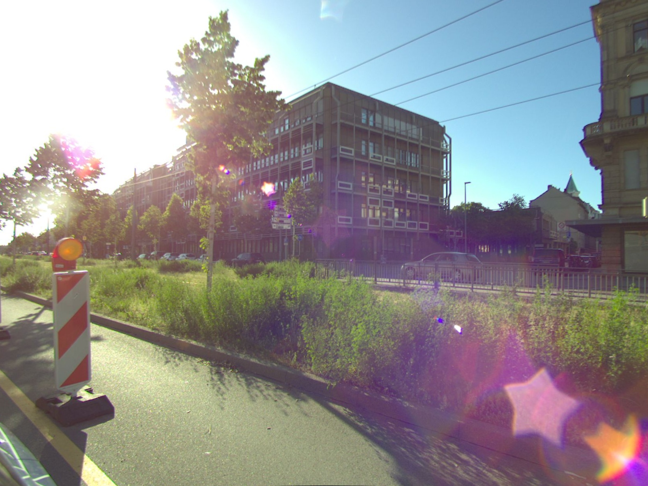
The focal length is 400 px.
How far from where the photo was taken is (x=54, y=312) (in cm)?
991

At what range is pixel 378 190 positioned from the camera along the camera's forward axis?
5149 cm

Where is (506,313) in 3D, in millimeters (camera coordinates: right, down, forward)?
(4383, 1636, 9620)

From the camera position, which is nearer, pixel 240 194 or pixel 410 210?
pixel 410 210

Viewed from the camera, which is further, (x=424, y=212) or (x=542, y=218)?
(x=542, y=218)

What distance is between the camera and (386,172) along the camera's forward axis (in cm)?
5415

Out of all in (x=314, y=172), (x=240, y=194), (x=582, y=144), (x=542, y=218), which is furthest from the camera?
(x=542, y=218)

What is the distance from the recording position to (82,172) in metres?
14.6

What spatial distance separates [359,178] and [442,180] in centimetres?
1719

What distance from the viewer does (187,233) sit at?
6002 cm

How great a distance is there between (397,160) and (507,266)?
4403 centimetres

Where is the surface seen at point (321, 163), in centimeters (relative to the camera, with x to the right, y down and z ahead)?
(-24, -933, 4832)

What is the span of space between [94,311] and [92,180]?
28.1 feet

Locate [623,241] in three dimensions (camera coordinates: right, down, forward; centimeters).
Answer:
(1772, -7, 2363)

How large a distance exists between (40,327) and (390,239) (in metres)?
48.8

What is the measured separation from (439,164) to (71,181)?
173 ft

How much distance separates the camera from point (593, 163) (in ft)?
90.1

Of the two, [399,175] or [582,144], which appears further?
[399,175]

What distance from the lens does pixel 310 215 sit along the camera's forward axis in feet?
74.7

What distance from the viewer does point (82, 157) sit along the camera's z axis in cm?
1499

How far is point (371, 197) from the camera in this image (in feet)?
166

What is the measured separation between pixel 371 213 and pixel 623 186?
1233 inches

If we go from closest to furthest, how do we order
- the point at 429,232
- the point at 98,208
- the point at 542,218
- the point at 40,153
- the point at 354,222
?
the point at 40,153
the point at 98,208
the point at 354,222
the point at 429,232
the point at 542,218
